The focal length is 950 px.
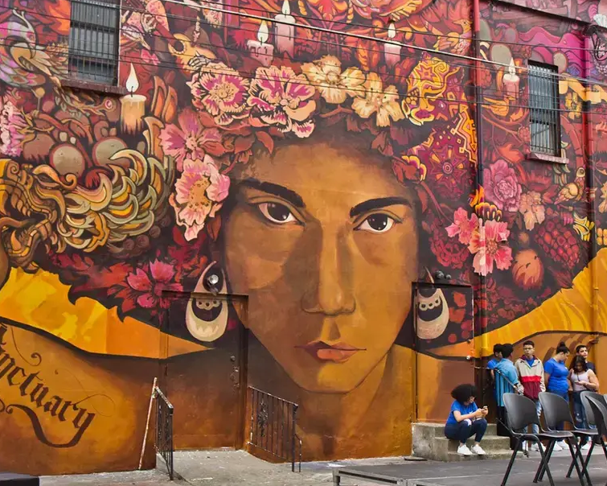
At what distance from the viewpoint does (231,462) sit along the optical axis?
43.2 feet

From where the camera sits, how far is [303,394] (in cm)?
1440

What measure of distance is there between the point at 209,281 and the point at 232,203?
122cm

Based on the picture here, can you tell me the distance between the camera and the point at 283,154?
14.5 meters

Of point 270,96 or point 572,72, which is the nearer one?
point 270,96

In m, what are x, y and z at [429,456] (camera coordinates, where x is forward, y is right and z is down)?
(14.94, 1.96, 3.31)

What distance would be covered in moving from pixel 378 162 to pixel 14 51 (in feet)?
19.6

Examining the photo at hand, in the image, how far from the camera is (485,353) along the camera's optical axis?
16.2 meters

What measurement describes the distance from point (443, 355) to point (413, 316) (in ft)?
2.80

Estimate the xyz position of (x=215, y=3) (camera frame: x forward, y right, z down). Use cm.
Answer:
(1412, -133, -360)

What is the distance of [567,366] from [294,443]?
5.68 m

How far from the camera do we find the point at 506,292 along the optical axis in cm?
1655

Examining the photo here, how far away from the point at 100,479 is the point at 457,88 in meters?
8.80

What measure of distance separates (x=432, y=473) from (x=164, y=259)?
514 centimetres

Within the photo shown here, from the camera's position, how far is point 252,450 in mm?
13895

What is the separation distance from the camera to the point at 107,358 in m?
12.8

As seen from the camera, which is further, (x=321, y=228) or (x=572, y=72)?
(x=572, y=72)

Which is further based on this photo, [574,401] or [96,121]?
[574,401]

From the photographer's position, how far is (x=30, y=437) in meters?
12.2

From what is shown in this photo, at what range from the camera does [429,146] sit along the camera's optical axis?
15.9 metres

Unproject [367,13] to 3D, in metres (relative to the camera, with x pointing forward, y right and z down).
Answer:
(15.59, 1.07, -3.80)
